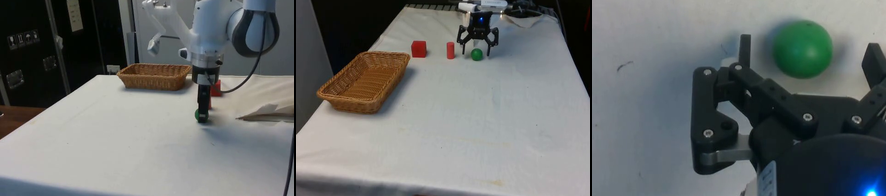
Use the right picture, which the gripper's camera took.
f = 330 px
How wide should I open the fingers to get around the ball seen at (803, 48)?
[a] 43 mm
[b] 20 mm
[a] 43 mm
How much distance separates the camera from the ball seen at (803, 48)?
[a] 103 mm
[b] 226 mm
[b] 226 mm
